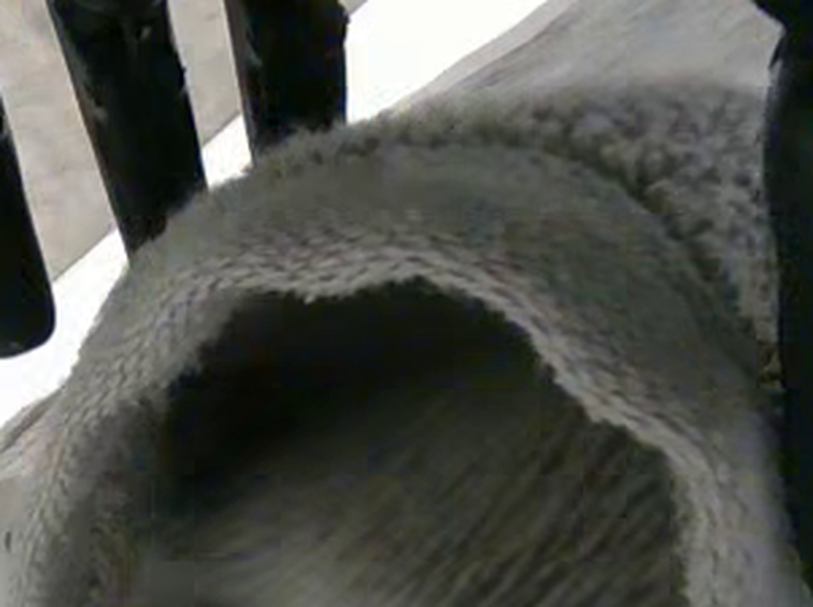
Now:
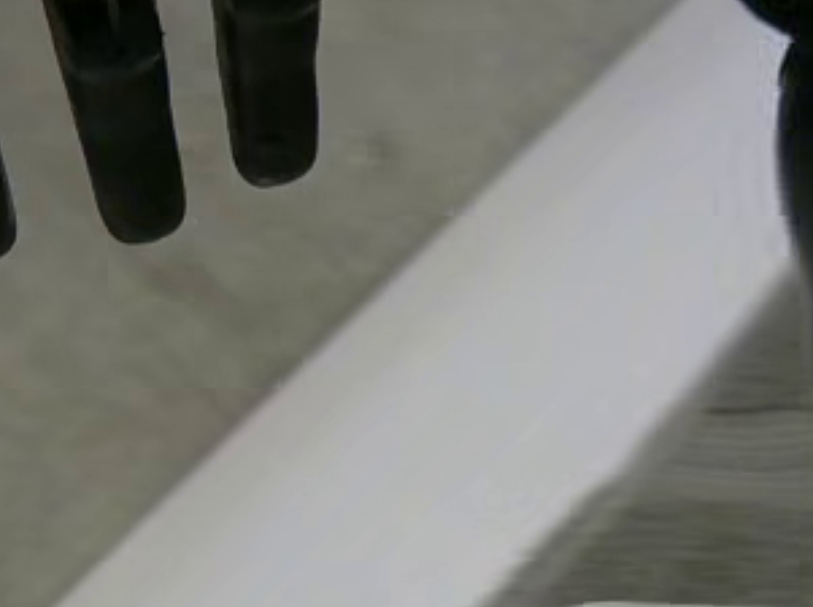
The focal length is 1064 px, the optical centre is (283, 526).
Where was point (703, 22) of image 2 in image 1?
out of view
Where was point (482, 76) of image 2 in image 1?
out of view
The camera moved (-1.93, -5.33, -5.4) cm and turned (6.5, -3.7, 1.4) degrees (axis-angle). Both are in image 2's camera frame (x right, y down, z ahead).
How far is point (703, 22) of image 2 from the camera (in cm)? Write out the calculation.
In image 1: out of view, so can't triangulate
Depth ≈ 76.1 cm
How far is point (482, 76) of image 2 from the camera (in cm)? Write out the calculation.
In image 1: out of view, so can't triangulate
Depth ≈ 78.5 cm
